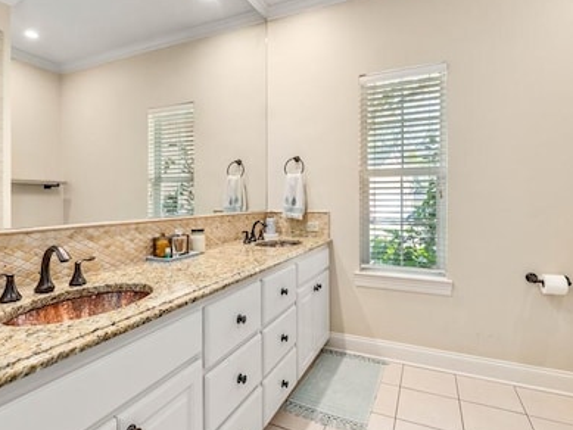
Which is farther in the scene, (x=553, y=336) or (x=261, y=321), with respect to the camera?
(x=553, y=336)

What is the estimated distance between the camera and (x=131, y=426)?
91 cm

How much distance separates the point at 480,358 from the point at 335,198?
1.42m

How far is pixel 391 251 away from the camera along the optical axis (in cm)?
257

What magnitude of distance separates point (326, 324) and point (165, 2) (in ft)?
7.76

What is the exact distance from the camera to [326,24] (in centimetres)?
260

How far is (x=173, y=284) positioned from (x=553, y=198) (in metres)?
2.20

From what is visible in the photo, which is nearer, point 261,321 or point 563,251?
point 261,321

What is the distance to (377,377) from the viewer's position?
7.65 ft

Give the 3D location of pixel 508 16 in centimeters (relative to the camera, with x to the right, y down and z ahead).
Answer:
(138, -124, 214)

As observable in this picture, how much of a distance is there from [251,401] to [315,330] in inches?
36.4

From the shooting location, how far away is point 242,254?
195 centimetres

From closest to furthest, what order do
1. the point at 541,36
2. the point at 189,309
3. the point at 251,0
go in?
1. the point at 189,309
2. the point at 541,36
3. the point at 251,0

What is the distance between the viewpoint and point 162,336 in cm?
101

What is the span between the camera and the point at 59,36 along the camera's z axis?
1325 mm

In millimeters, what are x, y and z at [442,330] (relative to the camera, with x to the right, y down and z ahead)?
(1050, 772, 2421)

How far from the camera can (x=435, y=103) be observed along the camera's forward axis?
92.7 inches

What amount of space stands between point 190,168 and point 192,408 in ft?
4.62

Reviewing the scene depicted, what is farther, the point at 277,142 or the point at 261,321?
the point at 277,142

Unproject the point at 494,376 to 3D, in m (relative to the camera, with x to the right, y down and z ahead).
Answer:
(1.32, 1.02, 2.31)

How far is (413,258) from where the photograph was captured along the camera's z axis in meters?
2.51

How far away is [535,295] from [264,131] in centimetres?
217

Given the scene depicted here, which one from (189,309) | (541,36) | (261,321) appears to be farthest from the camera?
(541,36)
